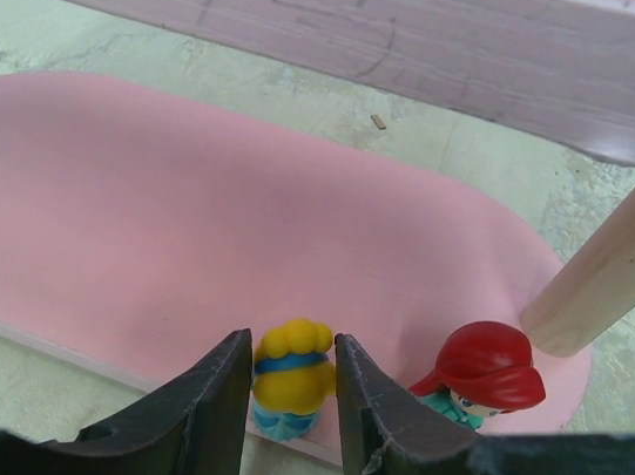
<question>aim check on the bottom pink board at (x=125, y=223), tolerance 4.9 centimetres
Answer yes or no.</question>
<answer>No</answer>
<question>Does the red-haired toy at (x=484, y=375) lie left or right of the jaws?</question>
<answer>Right</answer>
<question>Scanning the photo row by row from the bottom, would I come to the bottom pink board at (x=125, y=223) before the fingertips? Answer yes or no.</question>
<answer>No</answer>
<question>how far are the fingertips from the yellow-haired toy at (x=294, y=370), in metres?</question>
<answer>0.013 metres</answer>
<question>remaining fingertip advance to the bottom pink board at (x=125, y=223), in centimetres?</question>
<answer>9.0 centimetres</answer>
